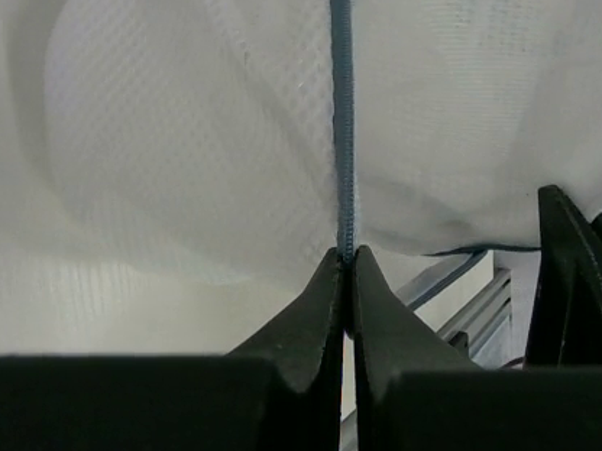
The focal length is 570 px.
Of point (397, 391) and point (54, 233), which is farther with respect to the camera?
point (54, 233)

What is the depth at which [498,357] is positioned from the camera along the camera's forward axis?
800mm

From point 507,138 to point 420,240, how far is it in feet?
0.176

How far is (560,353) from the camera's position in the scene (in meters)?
0.207

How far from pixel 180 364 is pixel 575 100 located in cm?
19.9

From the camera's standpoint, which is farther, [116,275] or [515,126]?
[116,275]

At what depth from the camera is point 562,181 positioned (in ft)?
0.695

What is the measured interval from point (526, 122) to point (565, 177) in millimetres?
26

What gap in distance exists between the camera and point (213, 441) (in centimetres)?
3.4

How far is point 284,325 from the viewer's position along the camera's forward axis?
96mm

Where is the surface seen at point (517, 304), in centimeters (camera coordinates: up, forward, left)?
(-11.9, 84.2, -32.8)

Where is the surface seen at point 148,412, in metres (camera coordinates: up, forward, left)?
(-0.011, 0.035, 0.009)

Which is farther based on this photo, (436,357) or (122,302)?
(122,302)

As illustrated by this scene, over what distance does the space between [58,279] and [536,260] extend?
714 mm

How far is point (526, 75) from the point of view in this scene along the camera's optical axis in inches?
7.92

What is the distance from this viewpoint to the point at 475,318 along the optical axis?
71.3 cm

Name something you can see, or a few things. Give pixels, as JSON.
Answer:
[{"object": "laundry bag", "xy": [213, 112]}]

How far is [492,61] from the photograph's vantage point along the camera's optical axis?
20.2 centimetres
